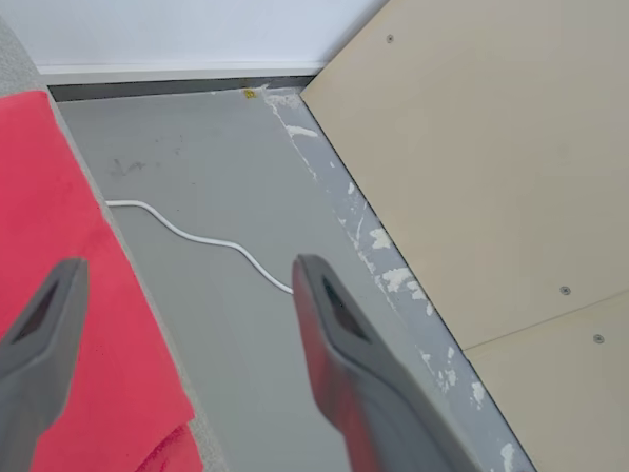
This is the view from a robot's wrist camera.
Is the beige panel at (584, 103) set back farther from the camera than the point at (139, 11)? Yes
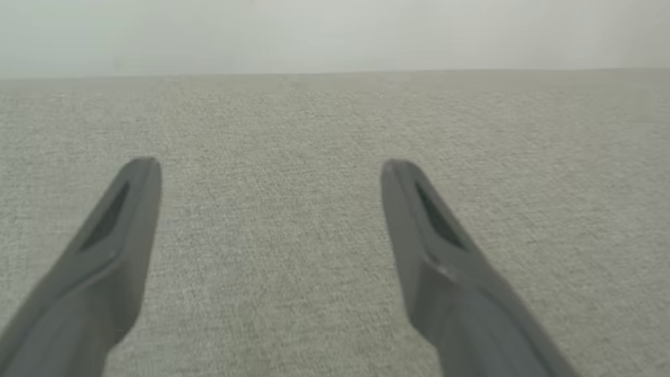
Is the point at (600, 261) set back farther from the camera than the point at (538, 358)? Yes
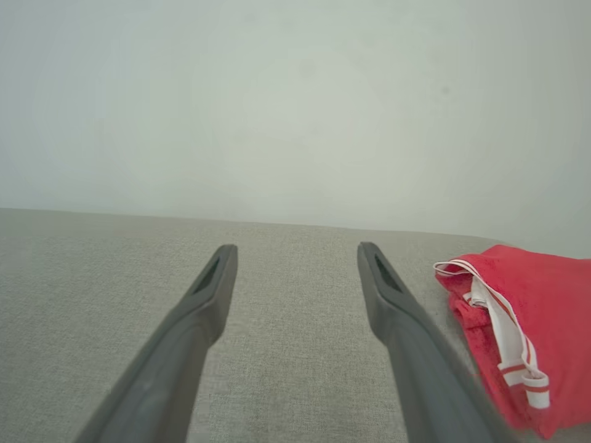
Is the garment at (559, 332) set back farther from the camera than the point at (457, 278)? No
